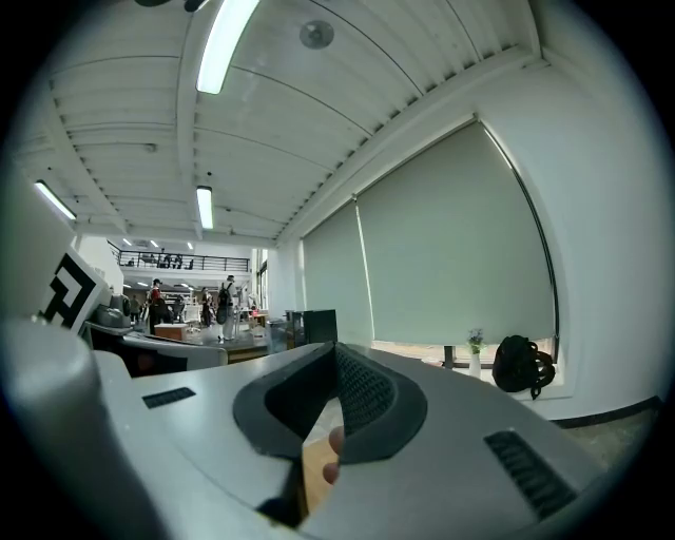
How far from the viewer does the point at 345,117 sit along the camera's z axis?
128.7cm

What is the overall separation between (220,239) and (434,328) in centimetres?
427.5

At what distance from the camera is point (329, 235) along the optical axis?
2.62 meters

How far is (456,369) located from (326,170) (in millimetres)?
2724

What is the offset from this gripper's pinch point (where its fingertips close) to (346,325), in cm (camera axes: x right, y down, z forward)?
(14.5, 79.5, 207.9)

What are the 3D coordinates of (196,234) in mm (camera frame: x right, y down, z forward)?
(-3138, -697, 2872)

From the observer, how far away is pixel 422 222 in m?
1.38

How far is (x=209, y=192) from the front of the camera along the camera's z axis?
157.5 cm

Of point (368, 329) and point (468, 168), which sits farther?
point (368, 329)

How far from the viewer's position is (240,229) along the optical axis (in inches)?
130.18

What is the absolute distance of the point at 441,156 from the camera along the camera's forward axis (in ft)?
3.91

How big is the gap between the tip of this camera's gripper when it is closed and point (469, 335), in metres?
1.31

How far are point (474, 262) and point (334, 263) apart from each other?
1816mm

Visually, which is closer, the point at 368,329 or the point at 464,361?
the point at 464,361

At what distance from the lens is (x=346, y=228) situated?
7.483 ft

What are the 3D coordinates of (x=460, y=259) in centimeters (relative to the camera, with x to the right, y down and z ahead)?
(100.7, -4.7, 111.2)

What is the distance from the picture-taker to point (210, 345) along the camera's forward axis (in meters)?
2.83

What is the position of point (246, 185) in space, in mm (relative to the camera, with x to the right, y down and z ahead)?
(-1333, -1190, 2027)

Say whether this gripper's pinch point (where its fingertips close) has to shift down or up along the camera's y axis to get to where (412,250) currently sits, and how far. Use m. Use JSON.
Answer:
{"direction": "up", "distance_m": 0.202}

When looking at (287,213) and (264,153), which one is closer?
(264,153)

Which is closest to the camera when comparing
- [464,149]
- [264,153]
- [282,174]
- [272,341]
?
[464,149]

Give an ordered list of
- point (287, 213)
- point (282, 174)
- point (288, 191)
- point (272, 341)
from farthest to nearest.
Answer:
point (287, 213)
point (272, 341)
point (288, 191)
point (282, 174)

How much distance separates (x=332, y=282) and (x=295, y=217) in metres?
1.56

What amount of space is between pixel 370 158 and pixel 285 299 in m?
3.26

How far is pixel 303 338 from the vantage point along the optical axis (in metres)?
1.58

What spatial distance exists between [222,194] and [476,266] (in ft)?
10.83

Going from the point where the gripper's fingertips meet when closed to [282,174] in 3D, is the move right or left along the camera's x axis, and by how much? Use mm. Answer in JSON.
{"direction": "left", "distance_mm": 752}
